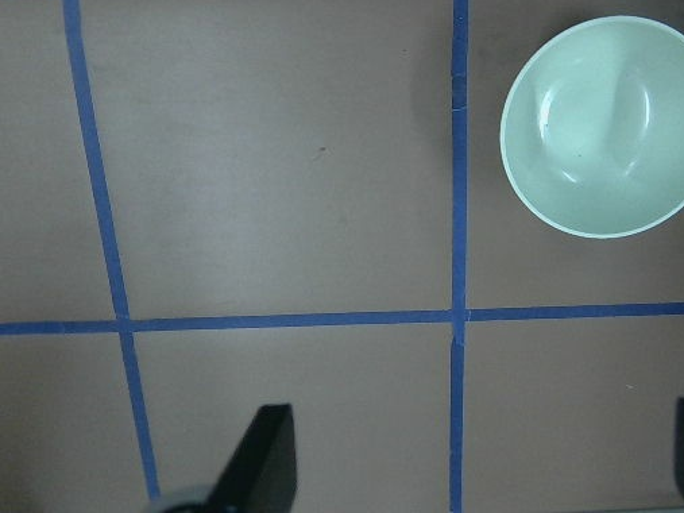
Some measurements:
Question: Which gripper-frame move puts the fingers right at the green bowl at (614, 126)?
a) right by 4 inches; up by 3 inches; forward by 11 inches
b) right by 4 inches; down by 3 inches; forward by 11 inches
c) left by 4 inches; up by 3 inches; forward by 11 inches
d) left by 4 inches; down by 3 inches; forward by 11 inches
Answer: a

